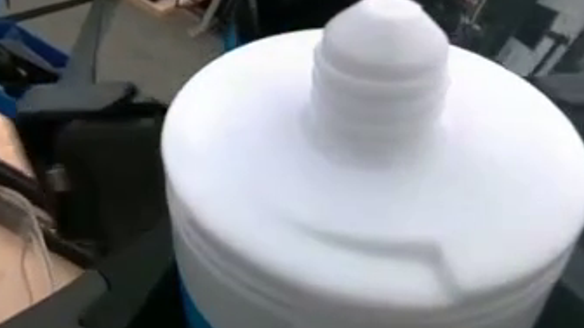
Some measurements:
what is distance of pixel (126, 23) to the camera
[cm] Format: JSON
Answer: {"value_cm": 360.8}
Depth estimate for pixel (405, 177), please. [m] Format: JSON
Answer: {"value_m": 0.061}
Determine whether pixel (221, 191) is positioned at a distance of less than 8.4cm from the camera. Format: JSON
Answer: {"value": true}
